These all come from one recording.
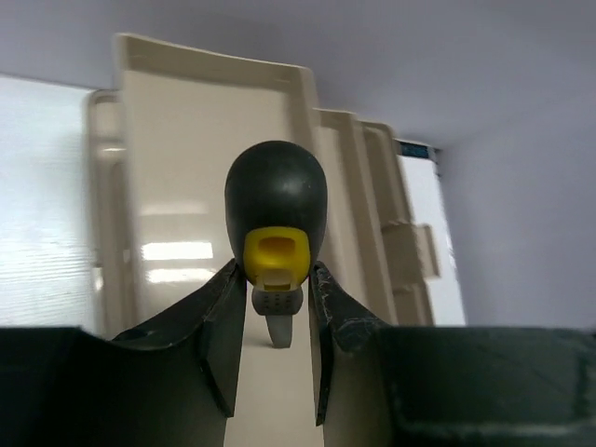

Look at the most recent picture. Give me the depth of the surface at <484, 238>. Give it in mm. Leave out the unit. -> 775
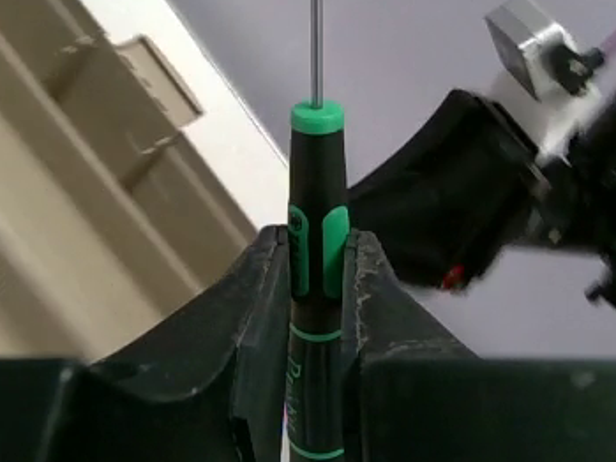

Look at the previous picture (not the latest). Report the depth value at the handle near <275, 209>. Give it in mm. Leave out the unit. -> 111
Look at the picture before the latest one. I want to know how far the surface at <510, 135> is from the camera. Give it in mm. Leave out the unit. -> 728
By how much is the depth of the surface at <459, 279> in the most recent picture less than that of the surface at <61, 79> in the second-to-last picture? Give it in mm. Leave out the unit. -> 63
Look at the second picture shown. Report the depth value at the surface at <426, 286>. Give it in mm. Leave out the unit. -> 391
